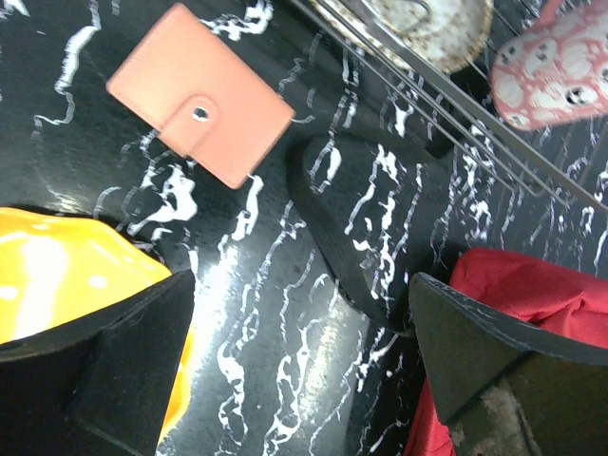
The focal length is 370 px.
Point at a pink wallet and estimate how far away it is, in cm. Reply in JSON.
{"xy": [214, 111], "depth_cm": 25.0}
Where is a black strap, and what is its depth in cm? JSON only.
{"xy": [338, 252], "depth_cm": 32.2}
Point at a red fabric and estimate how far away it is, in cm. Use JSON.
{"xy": [560, 299], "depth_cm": 28.4}
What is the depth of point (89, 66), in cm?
23.9
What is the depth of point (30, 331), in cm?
23.0
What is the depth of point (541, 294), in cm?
29.4
